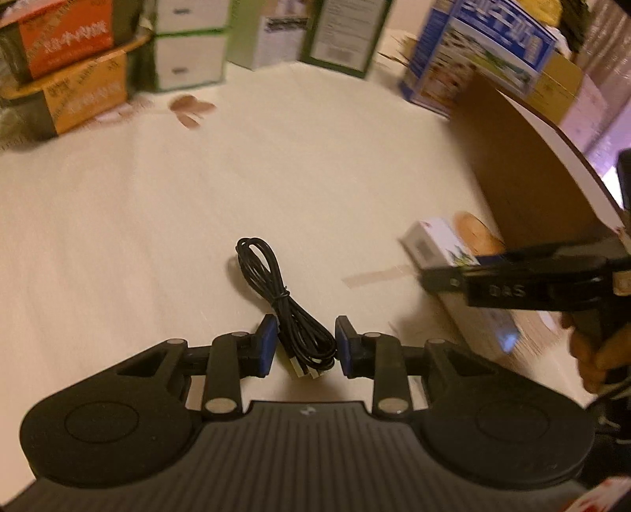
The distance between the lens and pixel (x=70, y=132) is 9.5 inches.
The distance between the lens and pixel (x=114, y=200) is 8.0 inches.
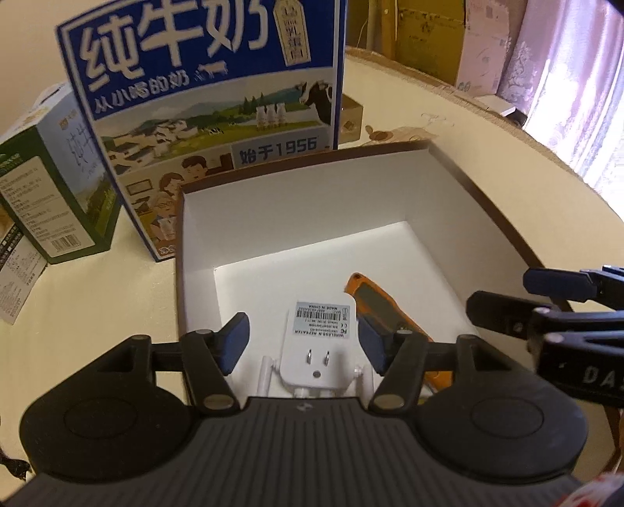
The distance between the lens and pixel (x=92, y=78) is 5.8 inches.
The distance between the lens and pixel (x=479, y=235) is 8.9 inches.
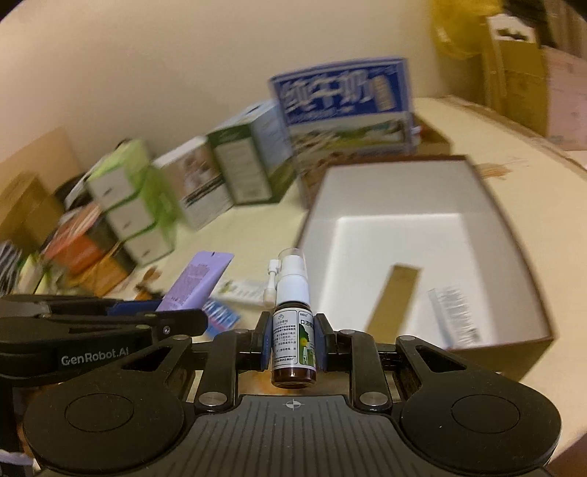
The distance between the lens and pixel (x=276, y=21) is 33.5 inches.
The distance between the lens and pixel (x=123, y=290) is 21.2 inches.
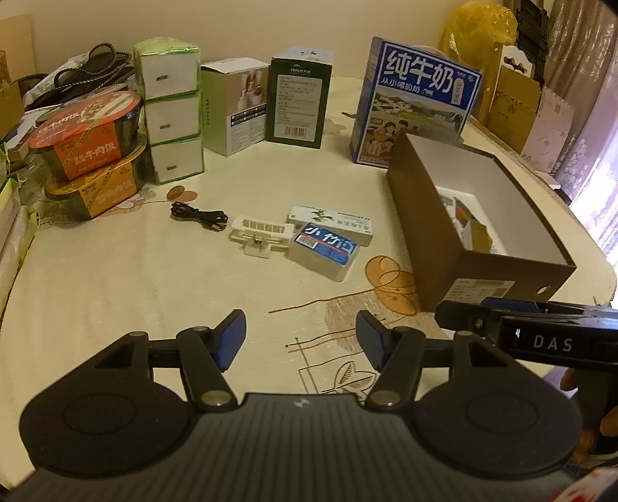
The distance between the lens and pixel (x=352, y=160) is 24.3 inches.
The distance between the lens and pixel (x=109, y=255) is 14.1 inches.
